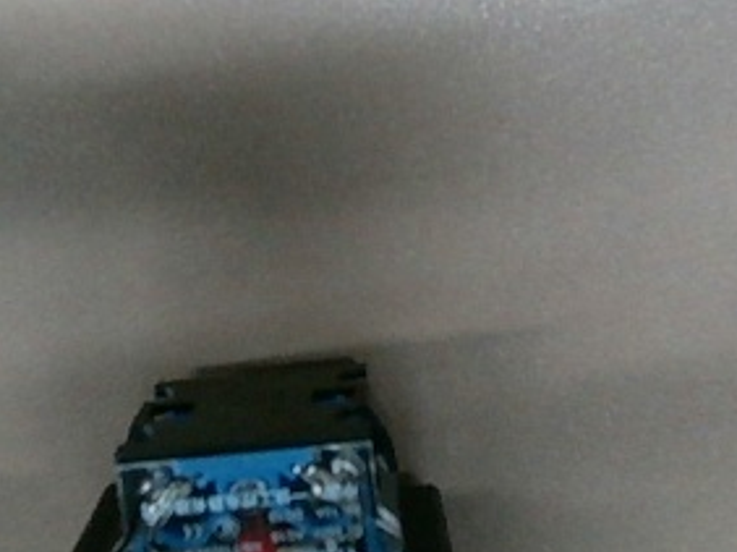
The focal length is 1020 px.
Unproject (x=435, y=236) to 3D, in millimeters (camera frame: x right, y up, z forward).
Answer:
(10, 6, 155)

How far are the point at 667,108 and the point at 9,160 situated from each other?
3.91 inches

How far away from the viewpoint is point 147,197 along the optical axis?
152mm

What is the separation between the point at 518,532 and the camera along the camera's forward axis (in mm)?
169

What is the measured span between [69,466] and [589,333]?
0.085 meters

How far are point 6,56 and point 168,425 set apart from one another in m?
0.059

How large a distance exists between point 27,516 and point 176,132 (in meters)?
0.067

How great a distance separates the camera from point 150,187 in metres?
0.152

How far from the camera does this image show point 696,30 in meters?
0.148

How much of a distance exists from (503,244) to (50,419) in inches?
2.99

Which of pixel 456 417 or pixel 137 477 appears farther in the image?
pixel 456 417

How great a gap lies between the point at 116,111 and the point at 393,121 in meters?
0.041

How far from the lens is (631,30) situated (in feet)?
0.485

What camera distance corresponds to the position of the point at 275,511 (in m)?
0.133

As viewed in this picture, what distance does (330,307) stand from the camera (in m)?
0.158

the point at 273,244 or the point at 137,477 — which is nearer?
the point at 137,477

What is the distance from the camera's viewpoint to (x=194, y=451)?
0.437ft

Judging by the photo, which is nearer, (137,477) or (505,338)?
(137,477)

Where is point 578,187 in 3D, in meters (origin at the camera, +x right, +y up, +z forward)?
(0.032, 0.014, 0.154)

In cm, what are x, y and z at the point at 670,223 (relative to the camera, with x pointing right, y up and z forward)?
(4.6, 0.8, 15.6)

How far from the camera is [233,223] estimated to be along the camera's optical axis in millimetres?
154
